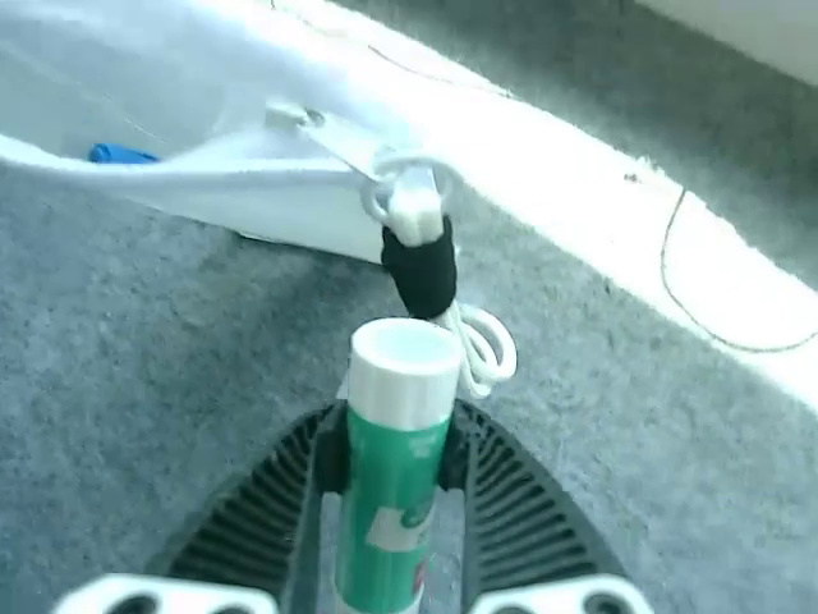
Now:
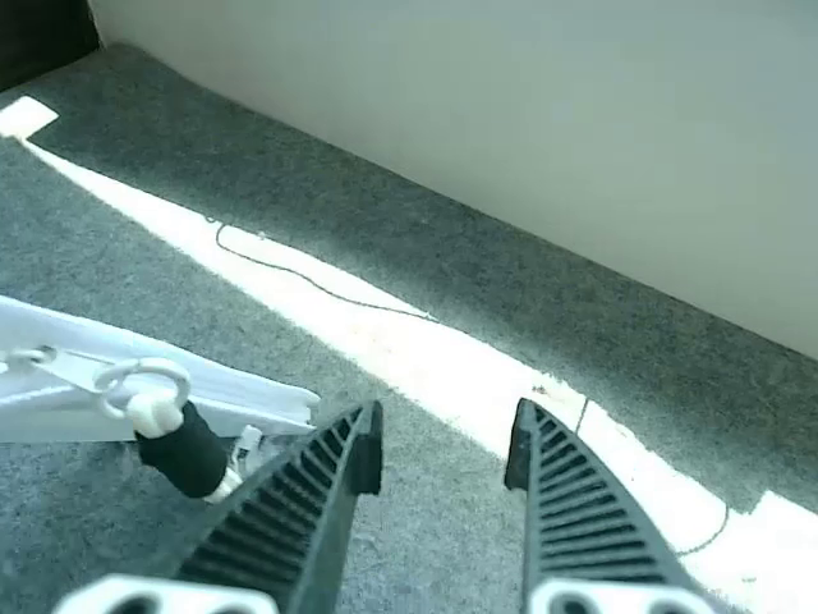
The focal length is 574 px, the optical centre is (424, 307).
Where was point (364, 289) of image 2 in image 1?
[436, 61]
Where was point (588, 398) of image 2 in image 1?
[686, 189]
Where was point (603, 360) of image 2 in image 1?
[708, 146]
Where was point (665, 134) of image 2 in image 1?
out of view
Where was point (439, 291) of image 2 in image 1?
[522, 64]
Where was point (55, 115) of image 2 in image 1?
out of view
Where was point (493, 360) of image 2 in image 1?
[581, 143]
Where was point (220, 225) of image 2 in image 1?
out of view
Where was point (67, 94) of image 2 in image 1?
out of view
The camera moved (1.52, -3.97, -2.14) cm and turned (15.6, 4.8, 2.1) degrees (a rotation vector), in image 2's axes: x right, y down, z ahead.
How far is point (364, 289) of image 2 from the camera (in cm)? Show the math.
In image 1: (436, 61)
Lens distortion: small
Without the rotation = (436, 61) rotated by (-15.6, -4.8, -2.1) degrees = (383, 231)
Shift in y = 231 - 289 = -58 px
Pixels from centre = 231 - 307 = -76 px
Depth = (focal length * move down - pixels from centre * move ahead) / shift = (574 * (-3.97) - (-76) * (-2.14)) / (-58) = (-2278.78 - 162.64) / (-58) = -2441.42 / (-58) = 42.1 cm
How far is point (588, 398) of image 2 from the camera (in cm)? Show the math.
In image 1: (686, 189)
Lens distortion: small
Without the rotation = (686, 189) rotated by (-15.6, -4.8, -2.1) degrees = (624, 340)
Shift in y = 340 - 398 = -58 px
Pixels from centre = 340 - 307 = 33 px
Depth = (focal length * move down - pixels from centre * move ahead) / shift = (574 * (-3.97) - 33 * (-2.14)) / (-58) = (-2278.78 - (-70.62)) / (-58) = -2208.16 / (-58) = 38.1 cm
